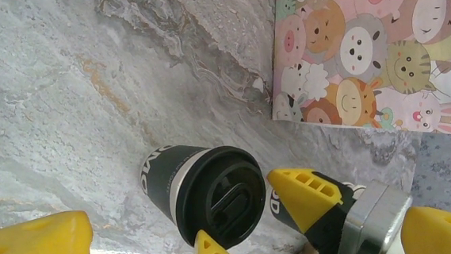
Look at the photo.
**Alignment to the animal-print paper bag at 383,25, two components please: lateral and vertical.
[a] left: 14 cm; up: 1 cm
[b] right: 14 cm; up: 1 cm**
b

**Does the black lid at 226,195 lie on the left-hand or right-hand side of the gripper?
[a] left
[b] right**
a

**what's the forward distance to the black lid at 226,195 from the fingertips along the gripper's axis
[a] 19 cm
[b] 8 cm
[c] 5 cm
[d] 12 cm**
d

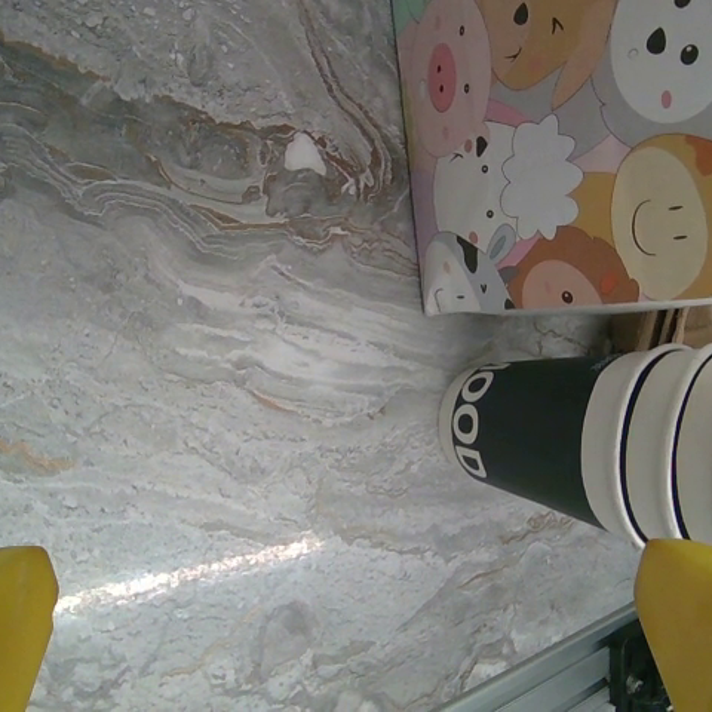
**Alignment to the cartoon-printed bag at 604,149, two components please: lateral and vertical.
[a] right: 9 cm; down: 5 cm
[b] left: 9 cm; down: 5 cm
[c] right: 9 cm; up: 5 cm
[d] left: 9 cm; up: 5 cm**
c

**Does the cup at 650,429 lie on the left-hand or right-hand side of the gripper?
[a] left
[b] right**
b

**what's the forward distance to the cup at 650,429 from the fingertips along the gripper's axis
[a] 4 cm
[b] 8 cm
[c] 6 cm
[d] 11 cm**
d

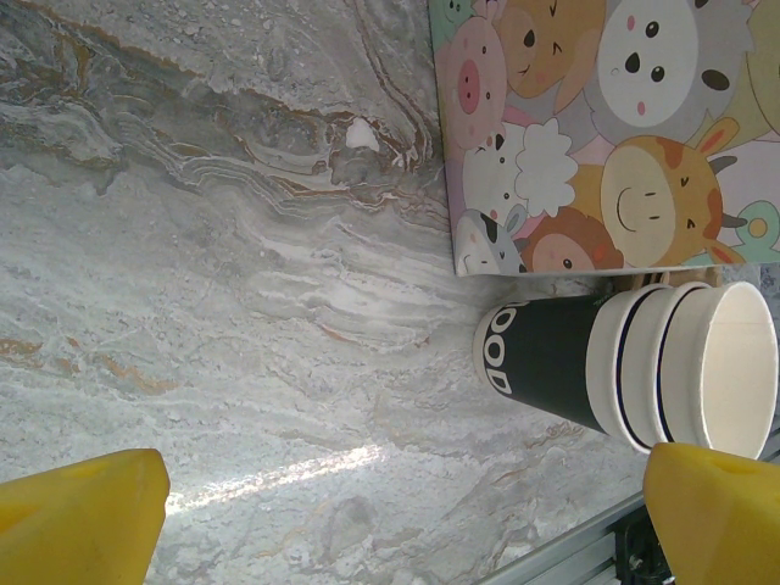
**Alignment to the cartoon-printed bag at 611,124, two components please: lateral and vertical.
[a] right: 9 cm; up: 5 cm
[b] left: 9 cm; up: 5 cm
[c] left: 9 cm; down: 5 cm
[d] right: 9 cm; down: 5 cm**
a

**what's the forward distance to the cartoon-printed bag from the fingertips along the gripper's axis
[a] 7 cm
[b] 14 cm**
b

